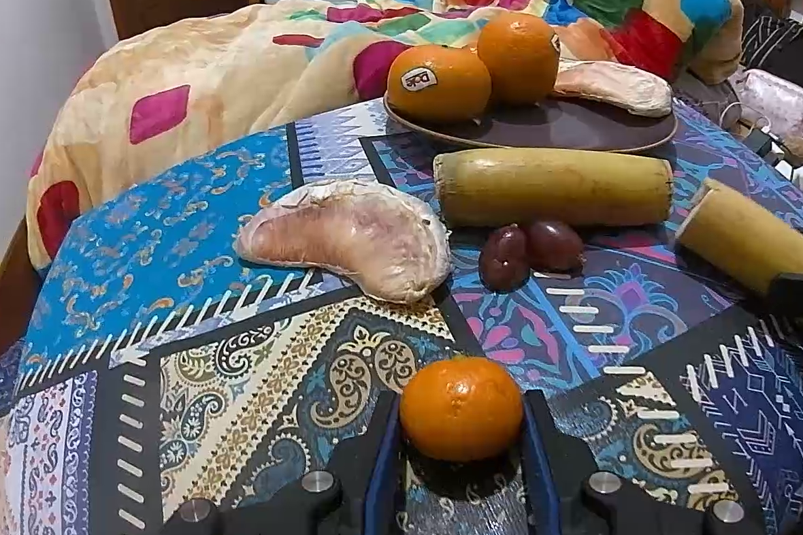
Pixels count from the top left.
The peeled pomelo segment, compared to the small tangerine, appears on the right side in the image.
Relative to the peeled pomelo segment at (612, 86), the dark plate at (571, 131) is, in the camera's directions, 3.6cm left, 4.2cm down and 0.8cm back.
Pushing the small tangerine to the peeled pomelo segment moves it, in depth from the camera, farther
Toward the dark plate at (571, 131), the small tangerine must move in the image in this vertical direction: up.
